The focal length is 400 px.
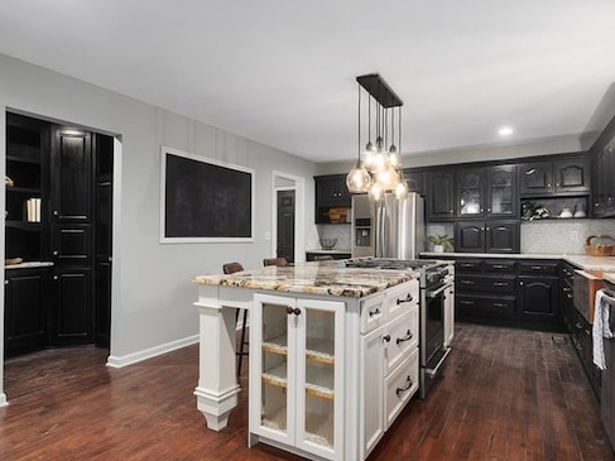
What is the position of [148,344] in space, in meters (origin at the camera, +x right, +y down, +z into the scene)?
(-1.54, 1.10, 3.71)

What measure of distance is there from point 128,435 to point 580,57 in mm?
3902

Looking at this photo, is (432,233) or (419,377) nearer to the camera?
(419,377)

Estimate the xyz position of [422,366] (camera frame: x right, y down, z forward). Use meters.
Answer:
(0.83, 0.99, 2.88)

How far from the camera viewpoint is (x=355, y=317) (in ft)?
6.04

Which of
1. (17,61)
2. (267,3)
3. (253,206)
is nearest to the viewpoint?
(267,3)

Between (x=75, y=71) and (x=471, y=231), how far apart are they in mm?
5096

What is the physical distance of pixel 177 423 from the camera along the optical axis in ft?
7.84

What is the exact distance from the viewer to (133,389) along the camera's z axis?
9.55ft

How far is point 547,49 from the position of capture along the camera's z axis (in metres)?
2.81

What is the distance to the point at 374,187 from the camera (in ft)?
10.3

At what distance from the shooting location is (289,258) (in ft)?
26.6

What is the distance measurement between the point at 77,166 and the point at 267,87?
2257mm

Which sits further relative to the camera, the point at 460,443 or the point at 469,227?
the point at 469,227

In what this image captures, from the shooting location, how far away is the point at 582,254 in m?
5.30

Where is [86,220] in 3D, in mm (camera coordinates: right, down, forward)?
(-2356, -106, 4103)

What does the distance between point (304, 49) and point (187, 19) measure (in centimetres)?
80

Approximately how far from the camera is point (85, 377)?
125 inches

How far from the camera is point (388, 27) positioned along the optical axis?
2.47m

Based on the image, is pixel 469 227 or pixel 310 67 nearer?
pixel 310 67

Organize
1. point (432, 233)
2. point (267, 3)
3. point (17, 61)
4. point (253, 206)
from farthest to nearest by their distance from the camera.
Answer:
point (432, 233), point (253, 206), point (17, 61), point (267, 3)

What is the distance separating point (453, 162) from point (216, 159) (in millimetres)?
3565

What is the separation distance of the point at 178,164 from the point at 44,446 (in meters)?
2.77
